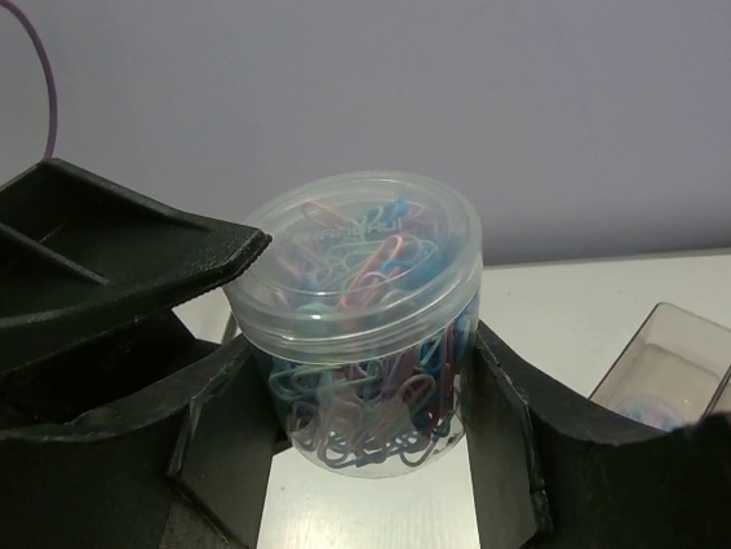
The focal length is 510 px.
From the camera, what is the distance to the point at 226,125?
22.27 inches

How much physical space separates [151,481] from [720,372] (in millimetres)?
554

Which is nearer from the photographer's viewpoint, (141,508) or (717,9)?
(141,508)

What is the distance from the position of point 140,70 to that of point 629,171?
0.554m

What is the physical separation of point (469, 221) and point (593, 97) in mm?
500

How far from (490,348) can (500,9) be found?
0.463m

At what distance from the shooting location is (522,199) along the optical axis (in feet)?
2.009

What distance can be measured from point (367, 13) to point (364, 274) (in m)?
0.451

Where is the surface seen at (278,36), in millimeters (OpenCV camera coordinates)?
(-85, -233, 495)

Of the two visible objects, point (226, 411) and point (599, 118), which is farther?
point (599, 118)

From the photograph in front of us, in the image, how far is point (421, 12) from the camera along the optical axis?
0.477 m

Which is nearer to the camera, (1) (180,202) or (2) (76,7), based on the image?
(2) (76,7)

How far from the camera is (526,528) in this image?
72 mm

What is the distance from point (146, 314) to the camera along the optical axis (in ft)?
0.348

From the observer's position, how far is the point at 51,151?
58.3cm

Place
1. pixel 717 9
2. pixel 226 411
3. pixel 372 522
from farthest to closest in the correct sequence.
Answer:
1. pixel 717 9
2. pixel 372 522
3. pixel 226 411

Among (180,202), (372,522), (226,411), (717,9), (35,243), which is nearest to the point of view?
(226,411)

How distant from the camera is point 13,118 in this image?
56.4cm

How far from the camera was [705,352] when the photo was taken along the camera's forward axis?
0.476 metres

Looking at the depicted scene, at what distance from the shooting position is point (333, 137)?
56.8cm

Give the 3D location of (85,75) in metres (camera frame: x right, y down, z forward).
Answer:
(-0.288, -0.205, 0.529)

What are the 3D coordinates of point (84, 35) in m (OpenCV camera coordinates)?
(-0.274, -0.234, 0.500)

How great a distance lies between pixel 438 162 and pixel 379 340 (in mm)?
513
